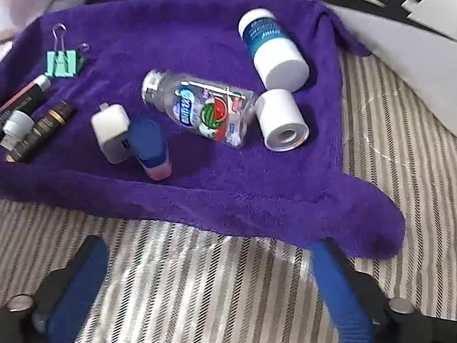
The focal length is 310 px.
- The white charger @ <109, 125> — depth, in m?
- Estimated at 0.205 m.
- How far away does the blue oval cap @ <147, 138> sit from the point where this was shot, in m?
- About 0.186 m.
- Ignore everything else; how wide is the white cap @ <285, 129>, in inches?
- Around 1.0 in across.
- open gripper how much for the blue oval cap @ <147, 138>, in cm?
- About 2.1 cm across.
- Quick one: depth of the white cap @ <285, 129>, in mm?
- It's 189 mm away.
